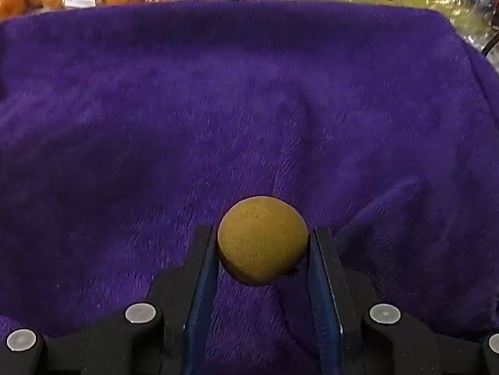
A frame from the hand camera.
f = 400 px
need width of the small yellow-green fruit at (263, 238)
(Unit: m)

It's about 0.026 m across.

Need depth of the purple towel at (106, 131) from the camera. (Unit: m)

0.208 m, roughly.

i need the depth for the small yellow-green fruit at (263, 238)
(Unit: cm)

10.8 cm, roughly.

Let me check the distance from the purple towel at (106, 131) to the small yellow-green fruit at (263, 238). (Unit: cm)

Straight line: 13.5 cm.

